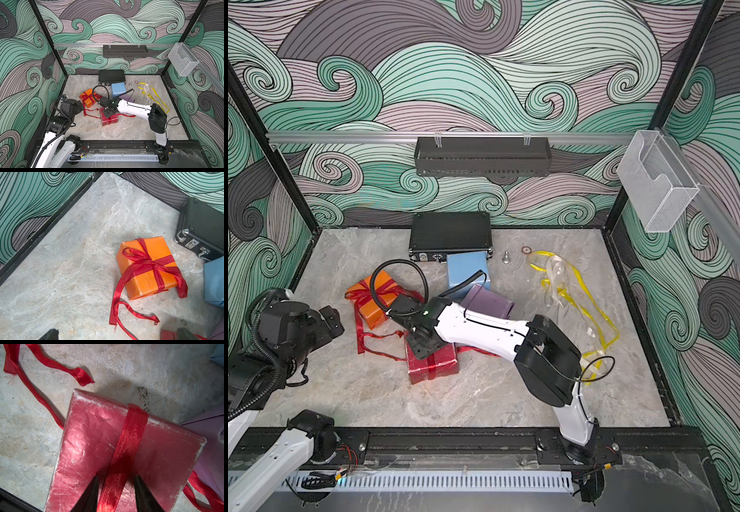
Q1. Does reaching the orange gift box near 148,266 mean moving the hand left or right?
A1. right

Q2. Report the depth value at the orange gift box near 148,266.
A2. 0.296m

